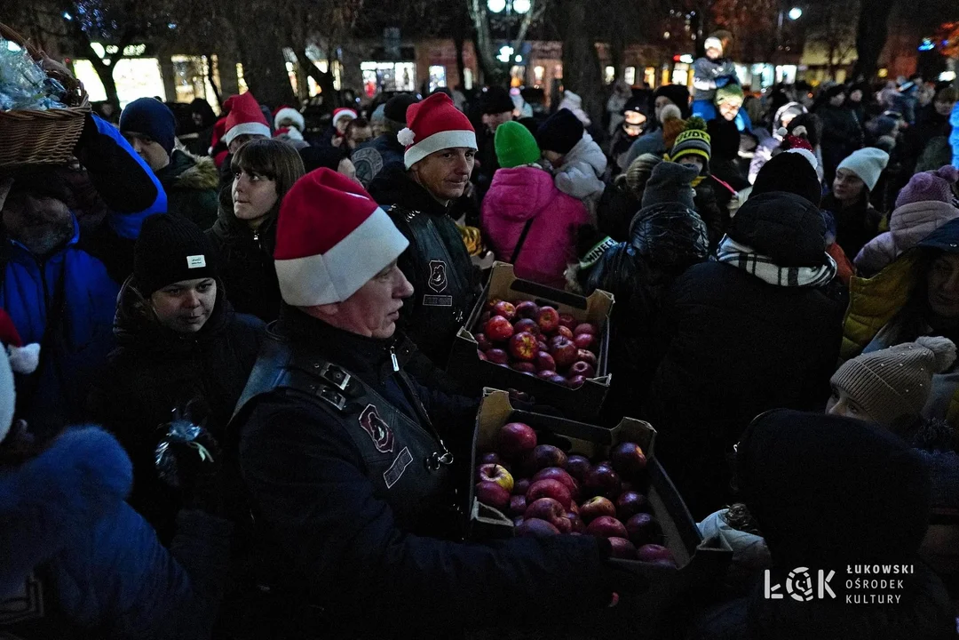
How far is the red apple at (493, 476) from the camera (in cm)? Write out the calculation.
Edges: (478, 468), (514, 481)
Real size ≈ 14.4 cm
Size in the image = √((514 − 478)² + (481 − 468)²) = 38 px
Focal length ≈ 620 px
Distance from the camera = focal length × real size / size in the image = 620 × 14.4 / 38 = 234.9 cm
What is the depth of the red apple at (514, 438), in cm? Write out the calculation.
Edges: (496, 441), (537, 441)
Real size ≈ 16.1 cm
Size in the image = 537 − 496 = 41 px
Distance from the camera = focal length × real size / size in the image = 620 × 16.1 / 41 = 243.5 cm
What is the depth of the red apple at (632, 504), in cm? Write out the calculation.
Edges: (616, 511), (646, 498)
Real size ≈ 12.2 cm
Size in the image = √((646 − 616)² + (511 − 498)²) = 33 px
Distance from the camera = focal length × real size / size in the image = 620 × 12.2 / 33 = 229.2 cm
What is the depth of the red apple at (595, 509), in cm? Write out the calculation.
Edges: (579, 513), (614, 504)
Real size ≈ 12.9 cm
Size in the image = √((614 − 579)² + (513 − 504)²) = 36 px
Distance from the camera = focal length × real size / size in the image = 620 × 12.9 / 36 = 222.2 cm
